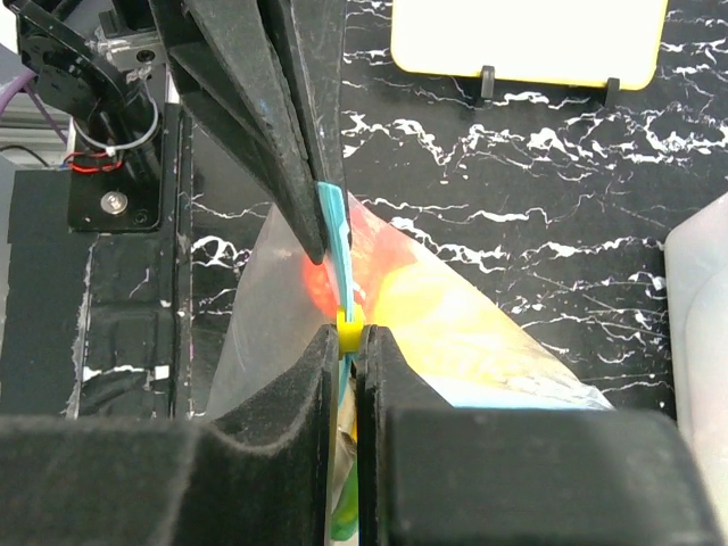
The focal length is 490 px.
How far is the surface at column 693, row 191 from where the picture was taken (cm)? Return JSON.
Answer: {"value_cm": 53.0}
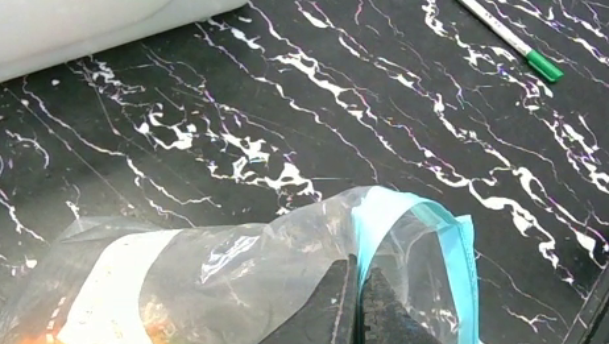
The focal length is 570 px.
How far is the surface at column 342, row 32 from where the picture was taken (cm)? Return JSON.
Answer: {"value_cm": 53.7}
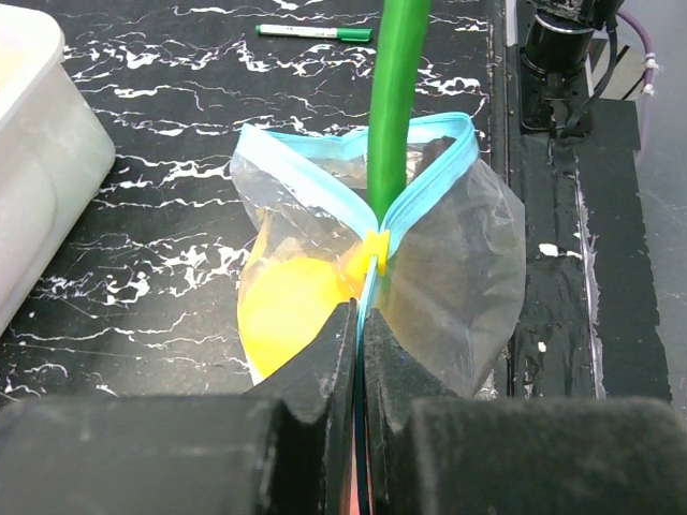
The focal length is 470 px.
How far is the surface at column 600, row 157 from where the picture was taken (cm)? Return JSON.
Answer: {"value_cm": 43.5}
